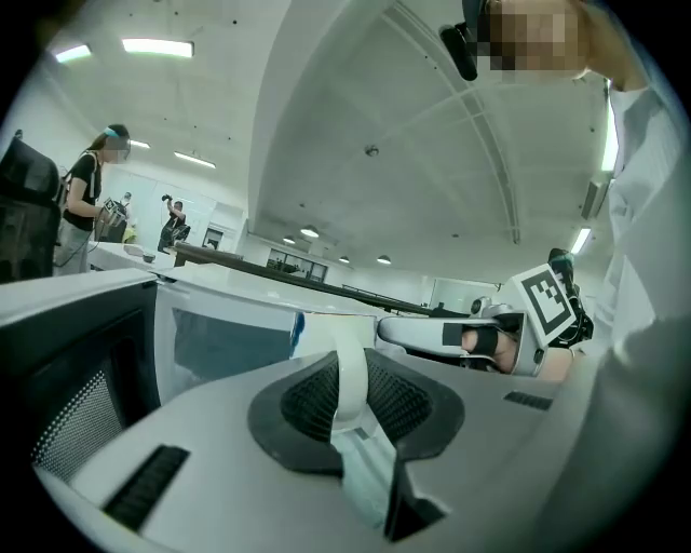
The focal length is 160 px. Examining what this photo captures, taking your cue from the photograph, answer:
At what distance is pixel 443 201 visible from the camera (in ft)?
10.316

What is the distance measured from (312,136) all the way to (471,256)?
17.213 ft

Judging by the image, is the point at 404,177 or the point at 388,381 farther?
the point at 404,177

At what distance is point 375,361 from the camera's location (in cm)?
9.1

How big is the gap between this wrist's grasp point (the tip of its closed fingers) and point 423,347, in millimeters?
63

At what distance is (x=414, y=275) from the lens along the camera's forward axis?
5.934 metres

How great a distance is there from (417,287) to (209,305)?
246.46 inches

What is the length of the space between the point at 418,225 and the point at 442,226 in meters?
0.666

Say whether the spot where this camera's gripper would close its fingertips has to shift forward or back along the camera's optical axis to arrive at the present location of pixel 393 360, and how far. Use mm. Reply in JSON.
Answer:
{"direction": "back", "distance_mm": 22}

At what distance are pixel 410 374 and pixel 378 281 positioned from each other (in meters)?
6.192

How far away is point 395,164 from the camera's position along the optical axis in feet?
8.418

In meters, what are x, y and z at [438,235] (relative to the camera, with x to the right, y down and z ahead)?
(2.698, -1.112, 4.434)

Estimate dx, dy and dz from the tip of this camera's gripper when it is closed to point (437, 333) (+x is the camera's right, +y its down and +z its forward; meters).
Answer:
(0.069, -0.002, 0.016)

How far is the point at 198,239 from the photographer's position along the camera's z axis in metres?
3.229

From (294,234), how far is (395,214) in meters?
3.711

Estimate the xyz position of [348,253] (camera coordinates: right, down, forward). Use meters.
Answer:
(0.002, -0.792, 6.390)

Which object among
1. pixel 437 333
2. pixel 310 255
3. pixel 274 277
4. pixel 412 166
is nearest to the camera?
pixel 437 333

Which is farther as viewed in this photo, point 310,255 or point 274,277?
point 310,255

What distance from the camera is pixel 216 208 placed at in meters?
3.471

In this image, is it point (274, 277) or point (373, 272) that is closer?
point (274, 277)

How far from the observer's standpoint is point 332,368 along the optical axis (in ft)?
0.298

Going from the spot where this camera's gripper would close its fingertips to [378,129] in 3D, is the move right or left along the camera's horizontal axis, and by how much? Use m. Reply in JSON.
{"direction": "right", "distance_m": 0.442}

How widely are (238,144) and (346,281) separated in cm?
540.4

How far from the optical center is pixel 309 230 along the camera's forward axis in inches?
158.29

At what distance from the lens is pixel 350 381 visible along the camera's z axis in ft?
0.303

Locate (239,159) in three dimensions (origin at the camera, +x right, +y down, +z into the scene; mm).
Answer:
(-2542, -2664, 2927)

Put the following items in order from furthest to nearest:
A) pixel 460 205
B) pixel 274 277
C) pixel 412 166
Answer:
pixel 460 205
pixel 412 166
pixel 274 277
